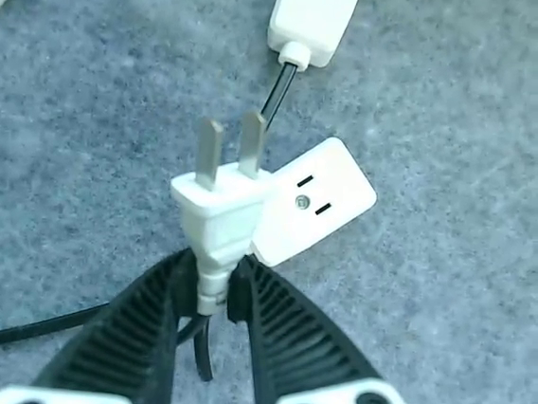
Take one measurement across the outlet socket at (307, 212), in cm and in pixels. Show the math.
Real size ≈ 2.9 cm
Endpoints: (280, 169), (324, 237)
Size in pixels = √((324 - 280)² + (237 - 169)²) = 81 px
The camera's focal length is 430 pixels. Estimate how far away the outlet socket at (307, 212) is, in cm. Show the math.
Distance = focal length · real size / size in pixels = 430 · 2.9 / 81 = 15.4 cm
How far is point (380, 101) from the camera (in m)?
0.177
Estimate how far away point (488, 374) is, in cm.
16.7
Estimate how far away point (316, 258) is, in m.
0.168
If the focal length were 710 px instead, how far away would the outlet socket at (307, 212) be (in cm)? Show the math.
Distance = focal length · real size / size in pixels = 710 · 2.9 / 81 = 25.4 cm
